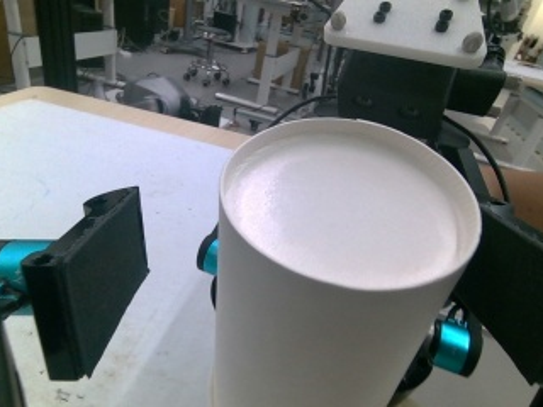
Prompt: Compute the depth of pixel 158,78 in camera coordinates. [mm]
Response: I'd estimate 1964 mm.

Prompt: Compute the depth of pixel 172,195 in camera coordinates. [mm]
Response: I'd estimate 393 mm.

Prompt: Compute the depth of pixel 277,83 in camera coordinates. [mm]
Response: I'd estimate 3073 mm.

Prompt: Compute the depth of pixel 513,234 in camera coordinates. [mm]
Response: I'd estimate 79 mm.

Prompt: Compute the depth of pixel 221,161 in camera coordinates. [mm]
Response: I'd estimate 488 mm.

